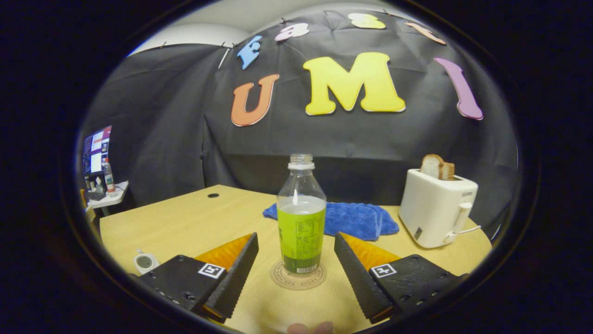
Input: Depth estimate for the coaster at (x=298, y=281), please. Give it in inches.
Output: Approximately 7.0 inches
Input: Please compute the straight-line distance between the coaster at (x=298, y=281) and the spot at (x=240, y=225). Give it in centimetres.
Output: Approximately 25.1 centimetres
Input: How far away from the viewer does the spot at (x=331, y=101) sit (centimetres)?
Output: Approximately 46.7 centimetres
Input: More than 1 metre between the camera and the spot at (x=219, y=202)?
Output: No
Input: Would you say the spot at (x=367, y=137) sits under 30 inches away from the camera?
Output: Yes
